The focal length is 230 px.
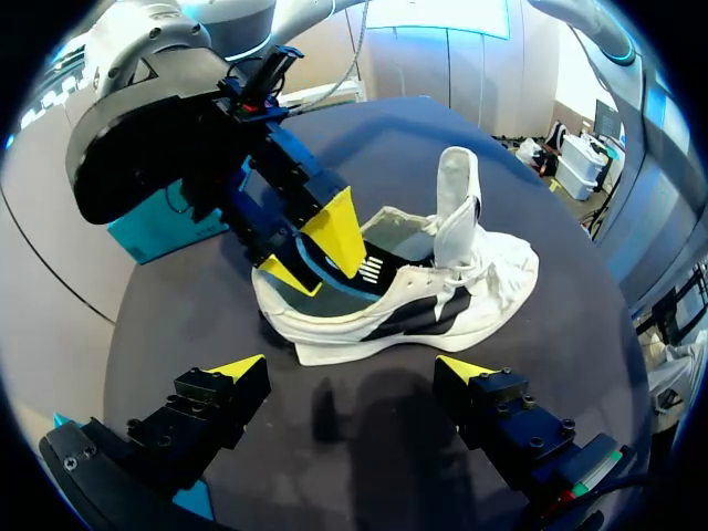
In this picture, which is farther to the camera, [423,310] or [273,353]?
[273,353]

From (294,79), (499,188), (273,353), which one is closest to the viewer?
(273,353)

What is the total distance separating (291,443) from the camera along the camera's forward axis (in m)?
0.181

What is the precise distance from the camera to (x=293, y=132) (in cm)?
63.8

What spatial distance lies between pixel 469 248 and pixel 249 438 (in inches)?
10.80

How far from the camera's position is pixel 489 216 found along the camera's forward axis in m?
0.309

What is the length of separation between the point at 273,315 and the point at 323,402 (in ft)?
0.348

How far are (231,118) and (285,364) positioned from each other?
0.230 m

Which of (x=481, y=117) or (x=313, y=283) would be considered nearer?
(x=313, y=283)

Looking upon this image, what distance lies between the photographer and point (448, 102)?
5.304 feet

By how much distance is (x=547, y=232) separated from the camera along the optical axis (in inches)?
10.72

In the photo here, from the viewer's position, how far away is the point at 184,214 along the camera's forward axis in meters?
0.331

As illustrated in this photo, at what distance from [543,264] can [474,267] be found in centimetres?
19.8

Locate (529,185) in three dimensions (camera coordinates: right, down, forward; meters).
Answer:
(0.351, -0.170, 0.342)

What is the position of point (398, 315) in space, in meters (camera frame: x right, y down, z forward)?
(0.034, 0.032, 0.165)

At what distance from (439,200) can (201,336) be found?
0.326m

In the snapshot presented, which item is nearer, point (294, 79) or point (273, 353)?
point (273, 353)

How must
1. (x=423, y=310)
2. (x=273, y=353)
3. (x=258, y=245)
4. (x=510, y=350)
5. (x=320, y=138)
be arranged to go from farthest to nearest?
(x=320, y=138) → (x=273, y=353) → (x=510, y=350) → (x=423, y=310) → (x=258, y=245)

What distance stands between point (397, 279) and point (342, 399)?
0.138 meters

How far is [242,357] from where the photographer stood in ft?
0.793

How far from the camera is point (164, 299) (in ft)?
1.047

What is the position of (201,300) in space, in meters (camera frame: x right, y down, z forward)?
(-0.229, 0.044, 0.303)

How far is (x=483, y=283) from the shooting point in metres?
0.181
